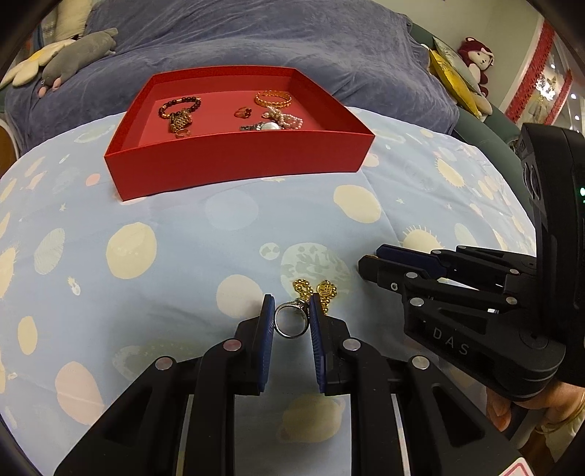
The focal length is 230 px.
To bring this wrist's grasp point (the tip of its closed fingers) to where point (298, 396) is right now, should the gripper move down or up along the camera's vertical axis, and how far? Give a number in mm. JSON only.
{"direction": "down", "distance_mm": 51}

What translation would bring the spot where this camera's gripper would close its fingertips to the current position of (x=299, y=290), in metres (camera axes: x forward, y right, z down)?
(0.017, 0.004, -0.006)

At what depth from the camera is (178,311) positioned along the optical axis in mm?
122

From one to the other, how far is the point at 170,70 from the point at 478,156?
976mm

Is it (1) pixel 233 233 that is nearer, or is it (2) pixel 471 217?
(1) pixel 233 233

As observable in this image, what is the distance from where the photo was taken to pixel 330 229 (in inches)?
7.14

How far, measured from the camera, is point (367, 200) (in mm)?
211

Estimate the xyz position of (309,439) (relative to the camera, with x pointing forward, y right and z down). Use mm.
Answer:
(95, 9, 111)

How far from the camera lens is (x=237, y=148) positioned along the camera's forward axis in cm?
15.9

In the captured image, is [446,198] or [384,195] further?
[446,198]

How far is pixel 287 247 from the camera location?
0.536 feet

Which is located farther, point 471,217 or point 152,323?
point 471,217

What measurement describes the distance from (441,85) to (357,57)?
58.8 cm

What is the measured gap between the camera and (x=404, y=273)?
12.7cm

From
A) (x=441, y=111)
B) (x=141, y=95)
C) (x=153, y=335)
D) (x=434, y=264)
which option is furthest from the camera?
(x=441, y=111)

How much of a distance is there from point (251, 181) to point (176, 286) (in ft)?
0.359

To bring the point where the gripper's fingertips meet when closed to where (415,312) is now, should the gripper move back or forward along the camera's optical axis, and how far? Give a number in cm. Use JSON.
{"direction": "back", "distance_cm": 4.1}

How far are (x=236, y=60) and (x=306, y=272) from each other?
2.486 feet

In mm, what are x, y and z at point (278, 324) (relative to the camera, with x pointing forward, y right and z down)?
(132, -9, 47)

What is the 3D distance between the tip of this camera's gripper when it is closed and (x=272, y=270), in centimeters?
3.1

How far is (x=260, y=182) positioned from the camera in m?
0.193

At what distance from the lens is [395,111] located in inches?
30.83

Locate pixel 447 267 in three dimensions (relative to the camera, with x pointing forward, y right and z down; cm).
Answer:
(12.7, 10.4, 1.4)

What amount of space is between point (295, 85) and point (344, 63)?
61.4 centimetres

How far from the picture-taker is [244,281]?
0.143m

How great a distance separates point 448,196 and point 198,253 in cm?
31.5

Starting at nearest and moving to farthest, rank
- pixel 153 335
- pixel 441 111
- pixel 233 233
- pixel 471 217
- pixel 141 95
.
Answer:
pixel 153 335 < pixel 233 233 < pixel 141 95 < pixel 471 217 < pixel 441 111
